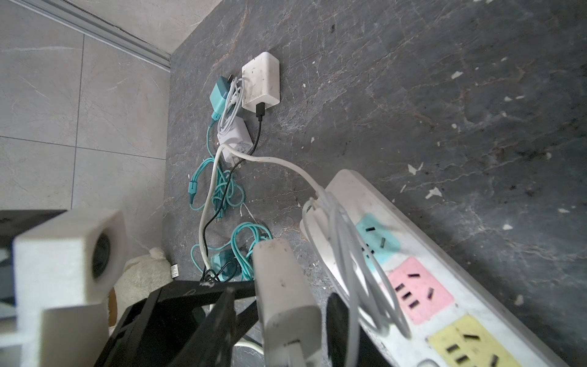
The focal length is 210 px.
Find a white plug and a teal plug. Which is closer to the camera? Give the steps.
White plug: pixel (261, 69), depth ≈ 27.4 cm
Teal plug: pixel (219, 94), depth ≈ 35.0 cm
Comparison: 27.4 < 35.0
Answer: white plug
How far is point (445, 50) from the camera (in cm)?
17.0
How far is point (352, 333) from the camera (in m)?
0.068
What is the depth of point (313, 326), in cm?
8.9
